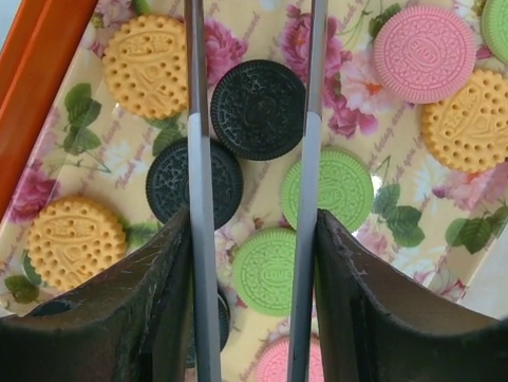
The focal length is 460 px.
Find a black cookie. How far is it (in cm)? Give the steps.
Pixel: (258, 101)
Endpoints: (255, 160), (259, 59)
Apparent size = sqrt((259 - 255)**2 + (160 - 59)**2) = 101 px
Real size ~ 4.6 cm
Depth = focal length * real size / apparent size = 460 * 4.6 / 101 = 21.0 cm
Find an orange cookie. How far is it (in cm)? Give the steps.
Pixel: (472, 123)
Endpoints: (455, 94), (502, 161)
Apparent size = sqrt((502 - 455)**2 + (161 - 94)**2) = 82 px
Real size ~ 3.9 cm
Depth = focal length * real size / apparent size = 460 * 3.9 / 82 = 21.9 cm
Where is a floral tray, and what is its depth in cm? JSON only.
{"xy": [441, 213], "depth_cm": 22.7}
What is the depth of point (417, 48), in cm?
20.5
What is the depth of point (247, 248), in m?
0.22
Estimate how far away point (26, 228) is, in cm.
22.7
